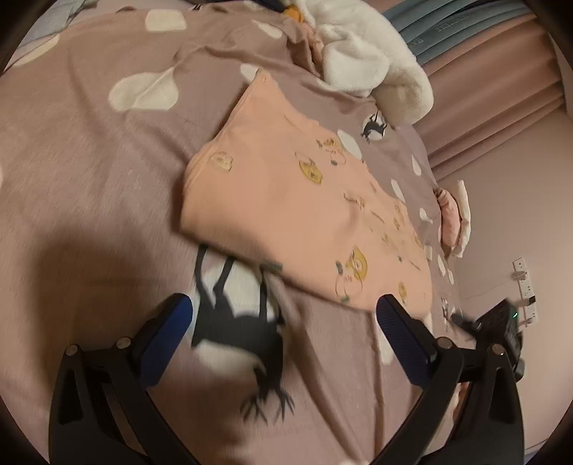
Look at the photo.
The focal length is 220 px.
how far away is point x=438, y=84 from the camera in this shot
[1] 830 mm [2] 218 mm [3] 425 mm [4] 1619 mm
[1]
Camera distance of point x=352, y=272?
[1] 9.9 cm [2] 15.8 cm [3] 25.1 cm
[2]
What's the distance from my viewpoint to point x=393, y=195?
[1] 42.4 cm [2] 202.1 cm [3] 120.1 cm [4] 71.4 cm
[1]
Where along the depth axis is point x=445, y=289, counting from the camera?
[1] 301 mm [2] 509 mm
[2]
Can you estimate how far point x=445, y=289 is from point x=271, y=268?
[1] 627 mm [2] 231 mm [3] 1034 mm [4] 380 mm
[1]
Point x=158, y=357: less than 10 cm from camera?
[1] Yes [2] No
[1]
